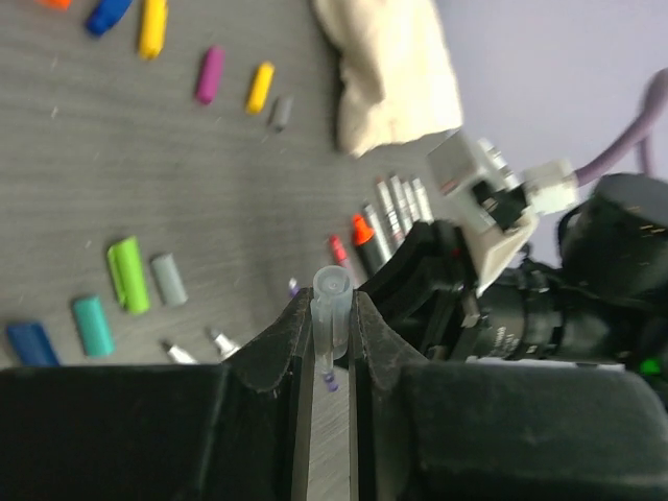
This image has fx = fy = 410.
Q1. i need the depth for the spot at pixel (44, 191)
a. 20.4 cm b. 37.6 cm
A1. a.

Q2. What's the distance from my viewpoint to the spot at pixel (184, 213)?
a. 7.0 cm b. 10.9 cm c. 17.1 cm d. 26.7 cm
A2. d.

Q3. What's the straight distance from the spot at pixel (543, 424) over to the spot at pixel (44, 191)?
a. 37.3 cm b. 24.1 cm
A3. b.

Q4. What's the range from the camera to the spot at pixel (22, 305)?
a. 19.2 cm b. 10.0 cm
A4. a.

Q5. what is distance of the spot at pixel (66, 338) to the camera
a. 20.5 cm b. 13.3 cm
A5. a.

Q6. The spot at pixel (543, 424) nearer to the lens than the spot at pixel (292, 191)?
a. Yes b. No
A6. a.

